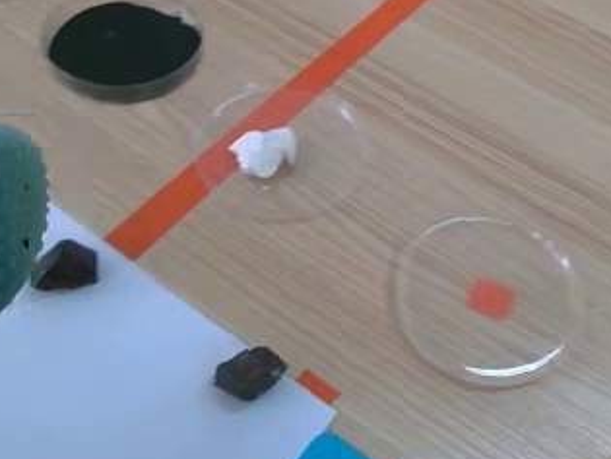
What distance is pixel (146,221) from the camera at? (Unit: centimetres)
roughly 38.7 centimeters
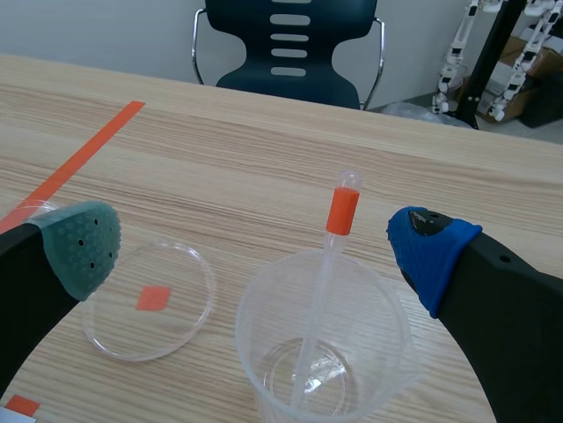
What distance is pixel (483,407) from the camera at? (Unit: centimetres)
roughly 21.5 centimeters
